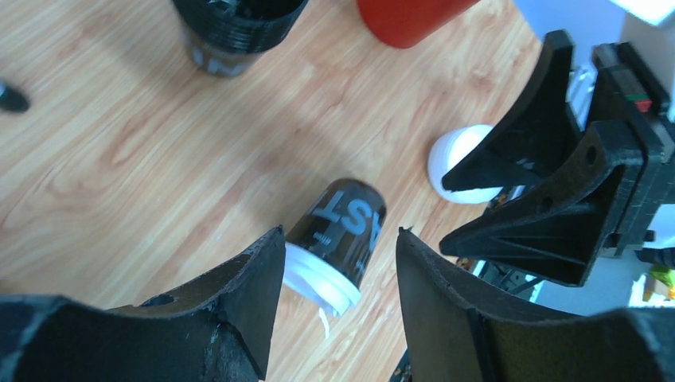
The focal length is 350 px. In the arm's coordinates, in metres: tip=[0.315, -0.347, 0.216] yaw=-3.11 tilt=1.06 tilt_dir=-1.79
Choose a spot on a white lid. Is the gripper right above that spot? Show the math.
White lid: at (313, 278)
Spot straight below the gripper: (253, 233)
Error right in the image ≈ 0.034 m
Error up in the image ≈ -0.034 m
Image right, in the arm's axes = (cos(yaw), sin(yaw)) = (cos(-3.11), sin(-3.11)) = (-1.000, -0.032)
Image up, in the arm's axes = (-sin(yaw), cos(yaw)) = (0.032, -1.000)
Move = error right × image right + error up × image up = 0.034 × (-1.000, -0.032) + (-0.034) × (0.032, -1.000) = (-0.035, 0.033) m
New position = tip + move = (0.315, -0.347) + (-0.035, 0.033) = (0.280, -0.314) m
Length of the move = √((-0.035)² + 0.033²) = 0.048 m
Lined up (within 0.02 m)? 0.048 ≥ 0.02, so no
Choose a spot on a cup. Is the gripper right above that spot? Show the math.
Cup: at (331, 239)
Spot straight below the gripper: (253, 233)
Error right in the image ≈ 0.050 m
Error up in the image ≈ -0.004 m
Image right, in the arm's axes = (cos(yaw), sin(yaw)) = (cos(-3.11), sin(-3.11)) = (-1.000, -0.032)
Image up, in the arm's axes = (-sin(yaw), cos(yaw)) = (0.032, -1.000)
Move = error right × image right + error up × image up = 0.050 × (-1.000, -0.032) + (-0.004) × (0.032, -1.000) = (-0.050, 0.002) m
New position = tip + move = (0.315, -0.347) + (-0.050, 0.002) = (0.265, -0.345) m
Length of the move = √((-0.050)² + 0.002²) = 0.050 m
Lined up (within 0.02 m)? 0.050 ≥ 0.02, so no
